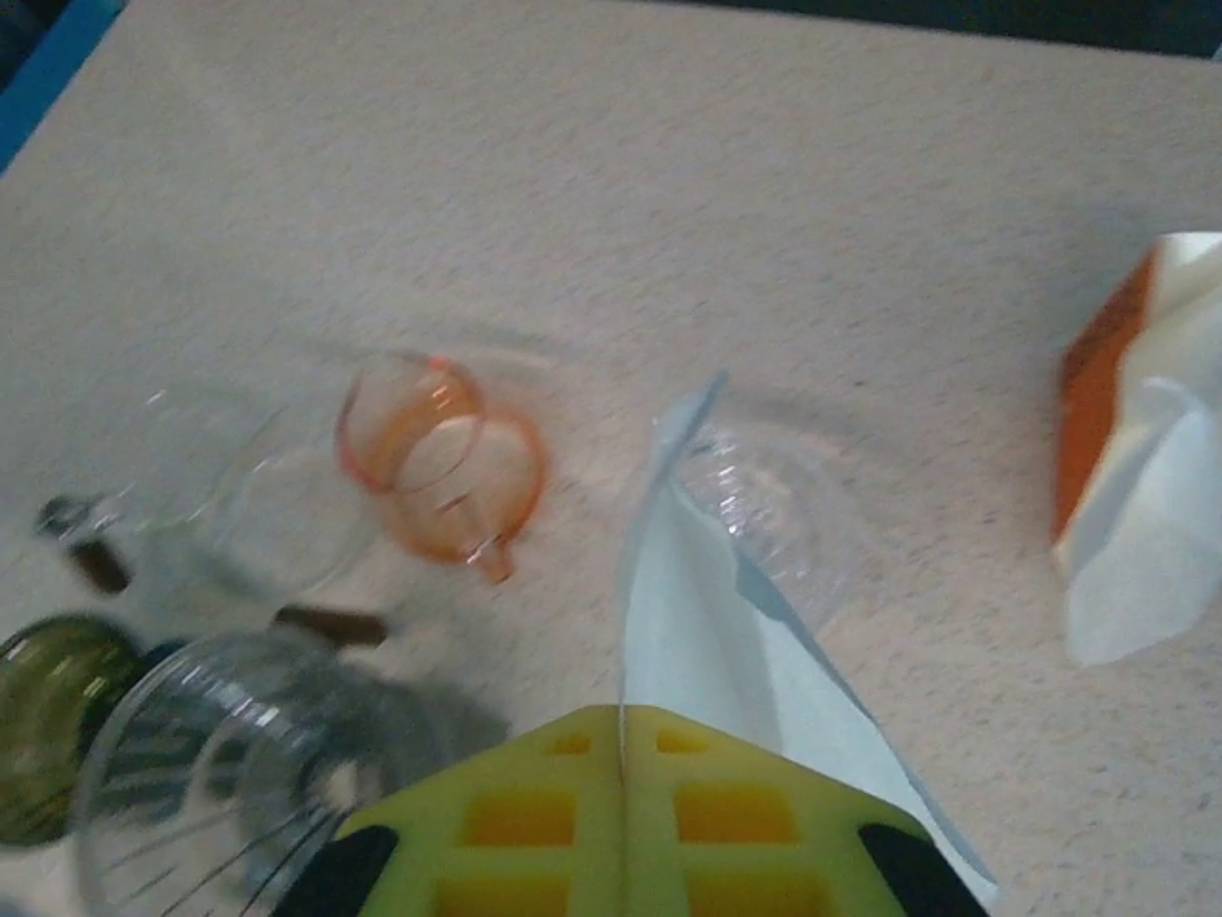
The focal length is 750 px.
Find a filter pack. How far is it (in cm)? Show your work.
Location: (1146, 440)
Opposite edges: (1137, 266), (1137, 650)
Apparent span = 650 - 266 = 384 px
Physical span ≈ 17.1 cm
Depth = focal length · physical span / apparent span = 750 · 17.1 / 384 = 33.4 cm
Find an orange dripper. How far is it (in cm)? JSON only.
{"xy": [443, 459], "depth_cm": 45.7}
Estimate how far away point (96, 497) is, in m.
0.489
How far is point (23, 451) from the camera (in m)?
0.509
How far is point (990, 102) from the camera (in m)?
0.490
